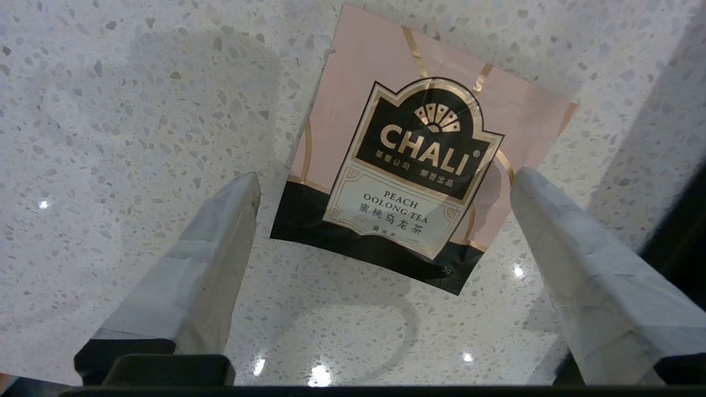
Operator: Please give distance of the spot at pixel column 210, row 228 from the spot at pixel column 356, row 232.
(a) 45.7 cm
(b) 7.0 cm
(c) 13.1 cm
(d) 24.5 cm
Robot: (b)
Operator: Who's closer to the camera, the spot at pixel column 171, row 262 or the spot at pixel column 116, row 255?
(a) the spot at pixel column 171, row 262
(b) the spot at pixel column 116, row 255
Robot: (a)
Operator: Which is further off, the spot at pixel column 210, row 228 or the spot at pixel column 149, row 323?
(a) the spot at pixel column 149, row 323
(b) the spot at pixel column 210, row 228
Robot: (b)
